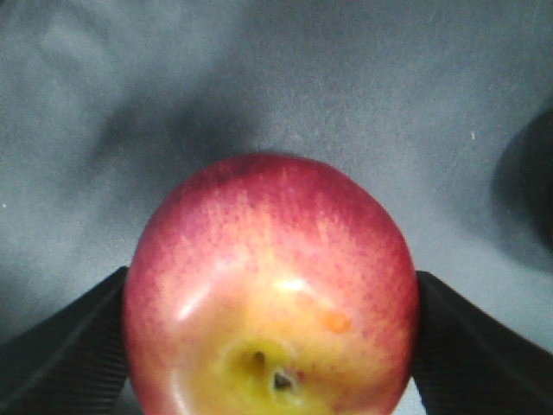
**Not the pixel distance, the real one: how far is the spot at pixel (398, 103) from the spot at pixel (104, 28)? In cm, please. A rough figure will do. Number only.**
10

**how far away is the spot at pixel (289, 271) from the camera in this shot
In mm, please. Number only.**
90

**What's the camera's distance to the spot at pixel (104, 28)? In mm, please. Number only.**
143

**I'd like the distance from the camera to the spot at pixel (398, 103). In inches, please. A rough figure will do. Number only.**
6

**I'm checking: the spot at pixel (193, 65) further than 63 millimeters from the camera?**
yes

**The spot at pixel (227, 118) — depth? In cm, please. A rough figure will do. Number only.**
15

